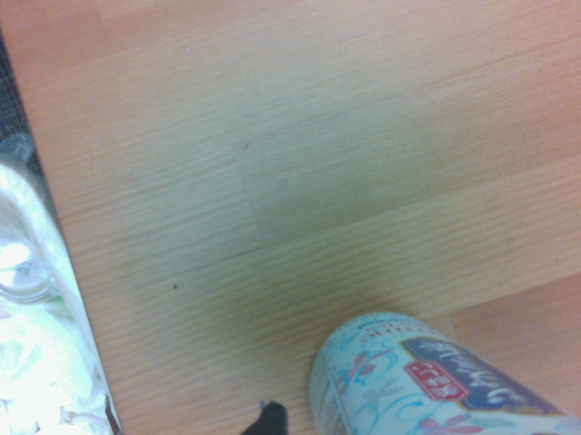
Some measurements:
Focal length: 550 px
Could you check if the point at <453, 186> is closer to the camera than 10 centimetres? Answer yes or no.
no
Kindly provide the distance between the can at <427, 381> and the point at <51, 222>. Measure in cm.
~21.4 centimetres
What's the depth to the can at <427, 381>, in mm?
It's 133 millimetres away.
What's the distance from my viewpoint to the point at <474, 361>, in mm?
It's roughly 145 millimetres from the lens.
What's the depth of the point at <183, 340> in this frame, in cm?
That's 20.4 centimetres.
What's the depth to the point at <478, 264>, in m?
0.208 metres from the camera.
